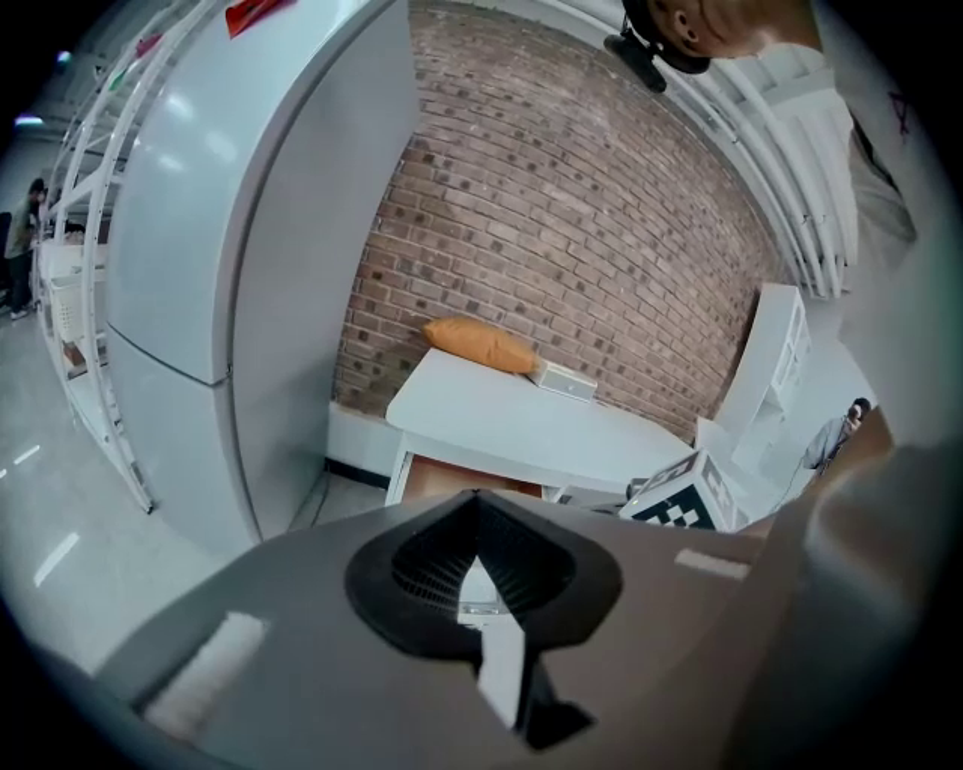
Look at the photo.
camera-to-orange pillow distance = 69.0cm.
